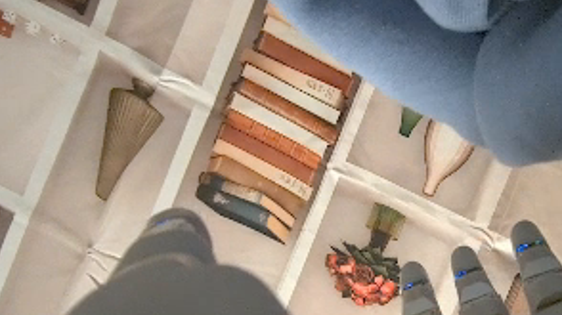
Okay, pixel x=413, y=138 versus pixel x=111, y=268: which one's closer to the camera?
pixel x=413, y=138
Okay, pixel x=65, y=125 versus pixel x=299, y=42: which one's closer to the camera?
pixel x=299, y=42
Please verify whether the lens is less than 100 centimetres from pixel x=136, y=167.
yes
How far apart are pixel x=264, y=197 and pixel x=65, y=125 in real space, point to point (cm)? Don't use digits.
twenty-five centimetres
